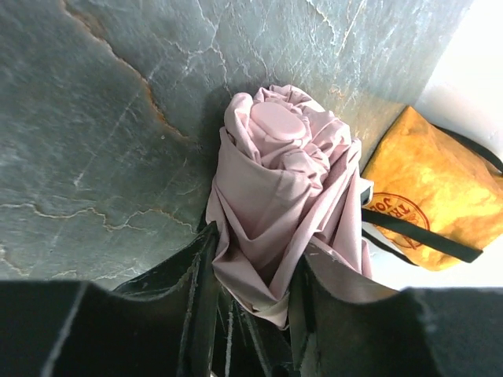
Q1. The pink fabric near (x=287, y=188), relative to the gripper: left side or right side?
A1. right

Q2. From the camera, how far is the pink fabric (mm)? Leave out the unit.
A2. 103

